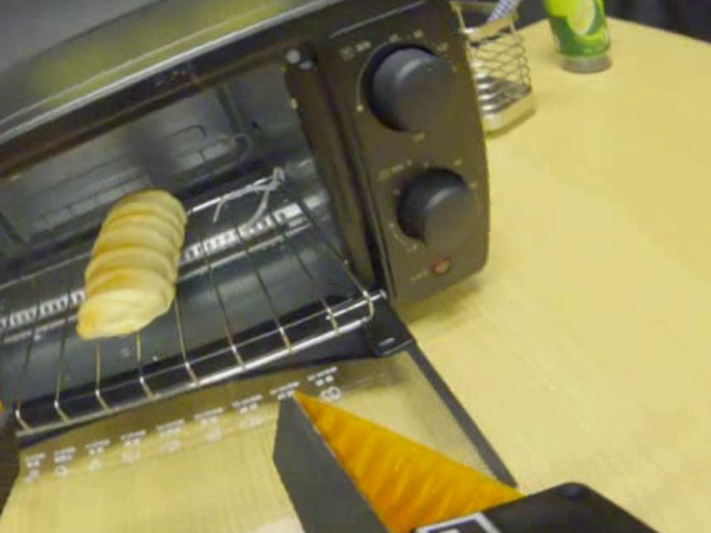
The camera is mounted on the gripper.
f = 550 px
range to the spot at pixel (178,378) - 0.24 m
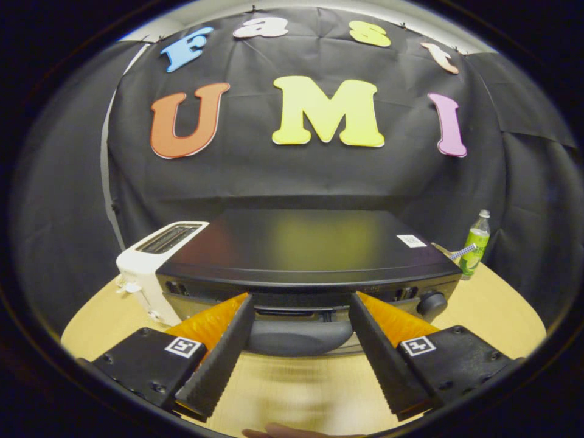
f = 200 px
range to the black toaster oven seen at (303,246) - 0.22 m
